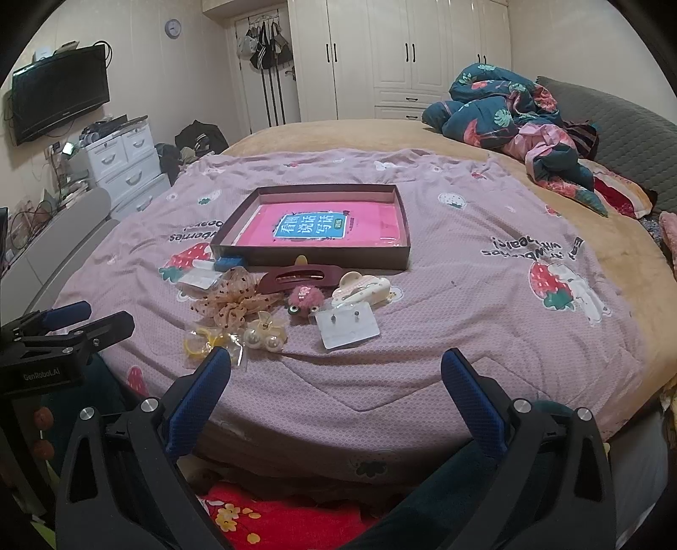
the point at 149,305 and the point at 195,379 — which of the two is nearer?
the point at 195,379

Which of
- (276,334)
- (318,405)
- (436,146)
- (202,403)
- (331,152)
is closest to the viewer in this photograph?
(202,403)

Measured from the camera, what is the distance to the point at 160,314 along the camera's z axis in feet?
1.01

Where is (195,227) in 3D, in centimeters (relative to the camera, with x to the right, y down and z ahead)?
(-29.4, -10.6, 48.1)

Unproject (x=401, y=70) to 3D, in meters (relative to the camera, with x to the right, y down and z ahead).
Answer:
(0.668, -2.116, 1.946)

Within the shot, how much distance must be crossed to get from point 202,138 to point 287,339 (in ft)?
7.76

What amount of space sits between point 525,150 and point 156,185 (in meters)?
2.05

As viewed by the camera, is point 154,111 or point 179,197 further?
point 154,111

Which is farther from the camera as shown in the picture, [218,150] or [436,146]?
[218,150]

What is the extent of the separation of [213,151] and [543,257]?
89.55 inches

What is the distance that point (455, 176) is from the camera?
1.956 feet

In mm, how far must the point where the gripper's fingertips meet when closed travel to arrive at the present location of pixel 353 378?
124

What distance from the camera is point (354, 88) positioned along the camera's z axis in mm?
2152

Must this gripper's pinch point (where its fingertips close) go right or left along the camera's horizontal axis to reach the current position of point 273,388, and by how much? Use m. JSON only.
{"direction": "left", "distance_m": 0.065}

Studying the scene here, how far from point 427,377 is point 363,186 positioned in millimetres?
406

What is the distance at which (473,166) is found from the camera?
670 millimetres

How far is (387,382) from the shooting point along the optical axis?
22.9 cm

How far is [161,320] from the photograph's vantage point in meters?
0.30

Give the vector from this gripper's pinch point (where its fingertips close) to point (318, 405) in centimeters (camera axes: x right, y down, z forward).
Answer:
(-1.8, 8.5, 9.8)

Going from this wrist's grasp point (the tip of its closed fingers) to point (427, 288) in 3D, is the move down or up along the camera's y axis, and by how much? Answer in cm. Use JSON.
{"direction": "up", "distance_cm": 2.4}

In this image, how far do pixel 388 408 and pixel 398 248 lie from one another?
206 mm

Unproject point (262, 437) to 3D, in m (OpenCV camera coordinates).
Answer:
(-0.072, 0.157, 0.214)

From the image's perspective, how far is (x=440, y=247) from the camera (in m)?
0.39

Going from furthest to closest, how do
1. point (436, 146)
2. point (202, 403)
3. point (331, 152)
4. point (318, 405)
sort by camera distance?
point (436, 146), point (331, 152), point (318, 405), point (202, 403)

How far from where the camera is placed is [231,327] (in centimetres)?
27.7

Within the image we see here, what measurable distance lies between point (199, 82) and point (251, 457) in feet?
10.37

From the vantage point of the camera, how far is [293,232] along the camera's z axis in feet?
1.47
